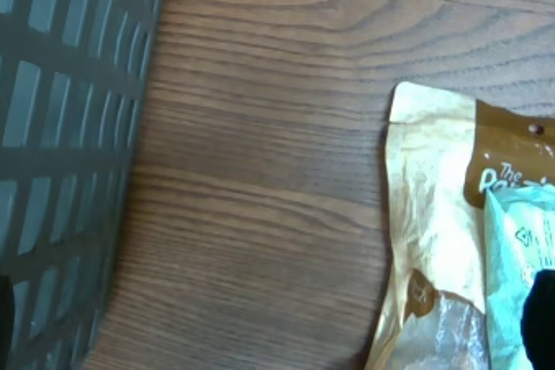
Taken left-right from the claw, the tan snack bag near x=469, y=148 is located 10.9 cm to the right.
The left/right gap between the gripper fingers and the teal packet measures 13.8 cm to the right.
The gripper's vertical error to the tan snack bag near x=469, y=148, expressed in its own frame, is 6.6 cm down.
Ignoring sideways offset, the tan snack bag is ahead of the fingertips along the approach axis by 16.5 cm.
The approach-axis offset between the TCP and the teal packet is 12.5 cm.
